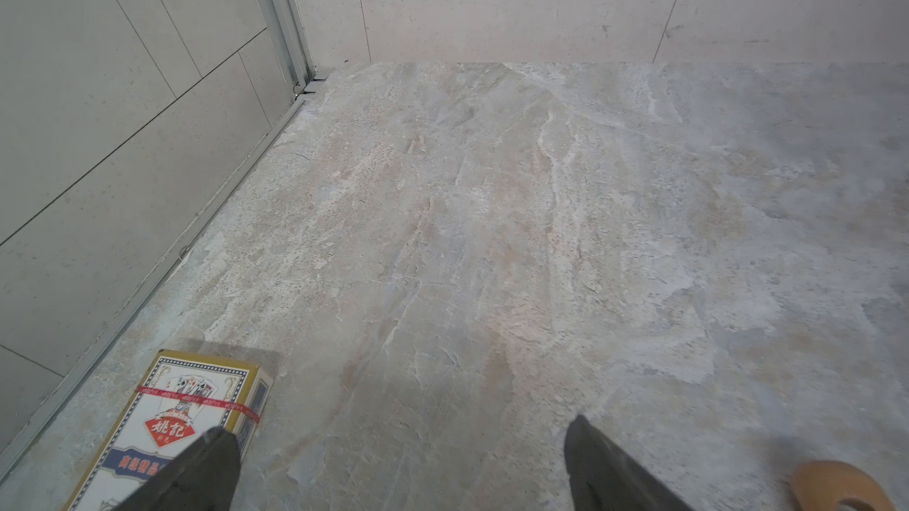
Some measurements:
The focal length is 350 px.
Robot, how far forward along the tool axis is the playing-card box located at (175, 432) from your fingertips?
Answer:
4.0 cm
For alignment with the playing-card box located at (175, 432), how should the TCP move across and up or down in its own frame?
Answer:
Left by 10.1 cm; down by 5.4 cm
